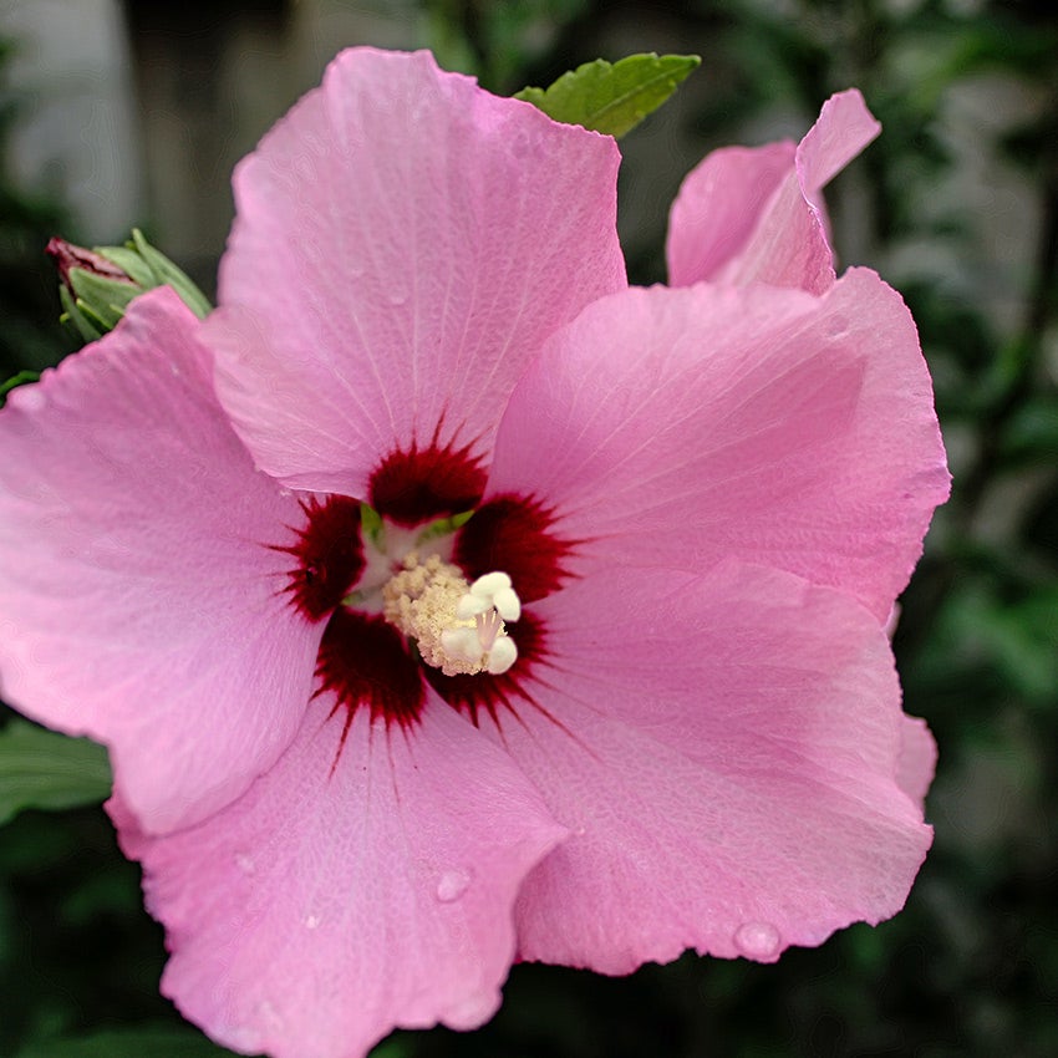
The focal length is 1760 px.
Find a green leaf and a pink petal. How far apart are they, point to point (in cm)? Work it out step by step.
Green leaf: at (614, 90), depth: about 20.7 cm
Pink petal: at (734, 433), depth: about 19.1 cm
Offset across the image: about 4.3 cm
Depth offset = 20.7 - 19.1 = 1.6 cm
Straight-line distance = sqrt(offset across the image^2 + depth offset^2) = sqrt(4.3^2 + 1.6^2) = 4.6 cm
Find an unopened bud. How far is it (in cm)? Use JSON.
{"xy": [115, 281], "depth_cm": 19.6}
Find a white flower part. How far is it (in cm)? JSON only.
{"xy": [453, 615], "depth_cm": 20.7}
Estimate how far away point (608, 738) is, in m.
0.200
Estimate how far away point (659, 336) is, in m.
0.182
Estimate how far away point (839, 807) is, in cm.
19.1
